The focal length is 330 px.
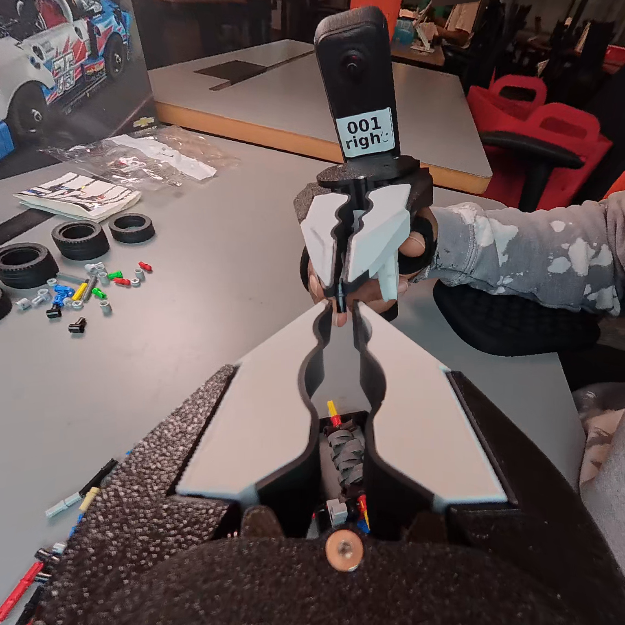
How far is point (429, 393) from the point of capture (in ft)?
0.273

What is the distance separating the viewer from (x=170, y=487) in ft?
0.212

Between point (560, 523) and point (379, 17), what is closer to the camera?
point (560, 523)

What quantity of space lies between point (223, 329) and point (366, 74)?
0.222m

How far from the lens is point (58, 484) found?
0.206m

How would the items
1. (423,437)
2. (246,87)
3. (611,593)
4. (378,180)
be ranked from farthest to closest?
1. (246,87)
2. (378,180)
3. (423,437)
4. (611,593)

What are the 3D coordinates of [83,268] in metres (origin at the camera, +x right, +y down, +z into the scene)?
(-0.226, -0.040, 0.357)

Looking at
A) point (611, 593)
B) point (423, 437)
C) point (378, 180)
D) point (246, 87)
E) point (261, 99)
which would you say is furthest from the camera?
point (246, 87)

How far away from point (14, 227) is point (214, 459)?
1.506 ft

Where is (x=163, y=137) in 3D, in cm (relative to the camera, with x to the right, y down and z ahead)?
(-23.5, -27.6, 58.1)

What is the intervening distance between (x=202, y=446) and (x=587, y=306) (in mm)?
420

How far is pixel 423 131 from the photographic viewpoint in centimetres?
74.0

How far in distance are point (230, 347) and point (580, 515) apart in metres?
0.270

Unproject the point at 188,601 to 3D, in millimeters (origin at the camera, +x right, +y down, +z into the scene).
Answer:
(-17, 41, 45)

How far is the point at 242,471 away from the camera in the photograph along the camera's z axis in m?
0.067

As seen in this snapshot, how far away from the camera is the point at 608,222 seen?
31.3 centimetres

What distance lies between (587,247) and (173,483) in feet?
1.303

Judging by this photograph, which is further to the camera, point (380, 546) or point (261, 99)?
point (261, 99)

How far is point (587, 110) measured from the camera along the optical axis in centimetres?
99.1

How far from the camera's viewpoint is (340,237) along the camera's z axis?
18.6 centimetres

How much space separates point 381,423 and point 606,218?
0.391 metres

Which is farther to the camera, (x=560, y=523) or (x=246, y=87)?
(x=246, y=87)

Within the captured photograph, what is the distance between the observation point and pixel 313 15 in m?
3.259
